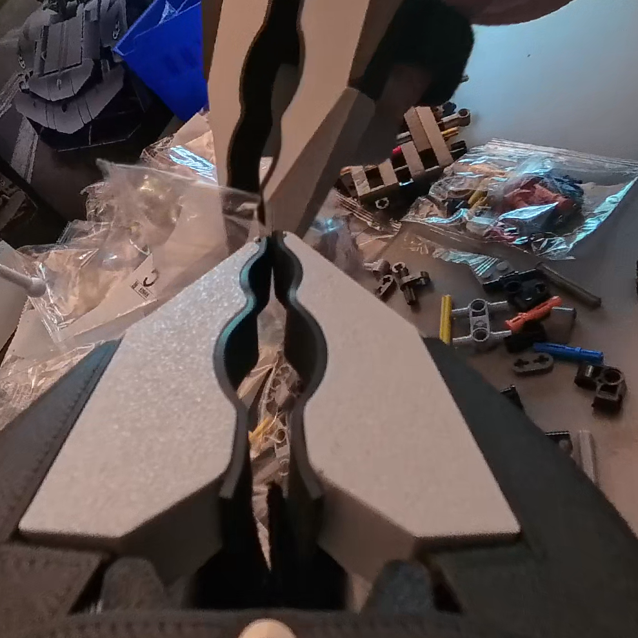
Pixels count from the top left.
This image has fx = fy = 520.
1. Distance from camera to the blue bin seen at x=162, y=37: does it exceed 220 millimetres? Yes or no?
yes
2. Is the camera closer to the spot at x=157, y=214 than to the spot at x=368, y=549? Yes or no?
no
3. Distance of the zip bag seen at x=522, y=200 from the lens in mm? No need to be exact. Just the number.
269
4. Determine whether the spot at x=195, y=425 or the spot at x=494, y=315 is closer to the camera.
spot at x=195, y=425
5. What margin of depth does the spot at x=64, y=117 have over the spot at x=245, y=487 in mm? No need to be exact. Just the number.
399
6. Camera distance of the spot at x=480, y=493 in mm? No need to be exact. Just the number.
72
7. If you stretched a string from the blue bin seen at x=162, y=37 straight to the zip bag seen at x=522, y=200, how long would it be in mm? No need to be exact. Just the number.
381
